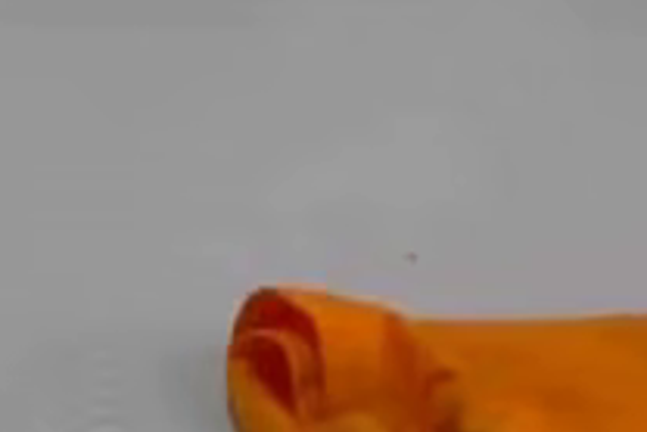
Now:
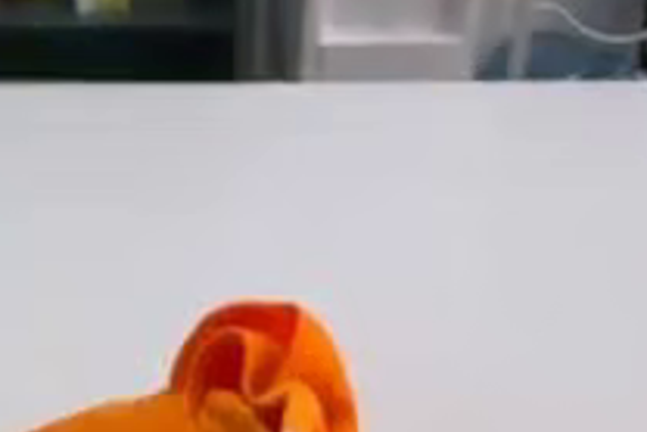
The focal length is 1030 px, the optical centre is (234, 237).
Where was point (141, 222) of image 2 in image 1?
out of view
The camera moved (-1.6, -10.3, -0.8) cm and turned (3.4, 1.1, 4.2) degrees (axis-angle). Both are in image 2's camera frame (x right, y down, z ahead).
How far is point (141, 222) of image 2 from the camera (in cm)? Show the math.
Same point in image 1: out of view, so can't triangulate
Depth by eye ≈ 51.7 cm
